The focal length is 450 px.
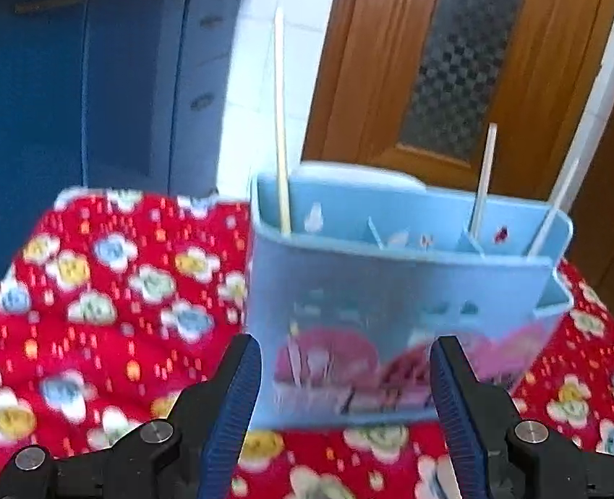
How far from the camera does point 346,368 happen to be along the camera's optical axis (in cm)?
22.0

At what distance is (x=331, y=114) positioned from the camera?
139.5cm

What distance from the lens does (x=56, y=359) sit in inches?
10.24

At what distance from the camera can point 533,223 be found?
262 millimetres

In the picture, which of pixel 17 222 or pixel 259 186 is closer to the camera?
pixel 259 186

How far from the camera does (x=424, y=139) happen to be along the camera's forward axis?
1.40 m

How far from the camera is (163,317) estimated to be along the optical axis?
1.028ft

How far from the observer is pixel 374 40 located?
4.092 ft

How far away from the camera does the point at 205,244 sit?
1.308ft

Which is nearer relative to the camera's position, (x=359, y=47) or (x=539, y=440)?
(x=539, y=440)

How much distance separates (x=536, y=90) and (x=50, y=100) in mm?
1319

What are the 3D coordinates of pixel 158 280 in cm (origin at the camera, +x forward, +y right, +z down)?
(35.0, -12.2, 2.6)

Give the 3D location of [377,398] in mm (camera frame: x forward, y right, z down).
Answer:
(239, 38, 84)

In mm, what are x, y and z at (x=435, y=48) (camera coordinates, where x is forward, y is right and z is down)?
(1230, 386, -617)

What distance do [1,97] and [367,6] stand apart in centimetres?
107.1

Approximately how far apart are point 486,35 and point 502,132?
323 millimetres

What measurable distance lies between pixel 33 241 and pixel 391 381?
13.20 inches

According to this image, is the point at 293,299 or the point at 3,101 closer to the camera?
the point at 293,299

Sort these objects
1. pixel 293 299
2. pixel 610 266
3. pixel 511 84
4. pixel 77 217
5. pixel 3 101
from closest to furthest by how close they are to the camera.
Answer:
pixel 293 299, pixel 77 217, pixel 3 101, pixel 610 266, pixel 511 84

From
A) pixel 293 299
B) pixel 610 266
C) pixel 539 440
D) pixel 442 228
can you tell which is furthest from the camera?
pixel 610 266

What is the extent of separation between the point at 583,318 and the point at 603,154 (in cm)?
100.2

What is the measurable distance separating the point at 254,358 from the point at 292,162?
143.3cm

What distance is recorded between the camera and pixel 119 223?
1.297 feet
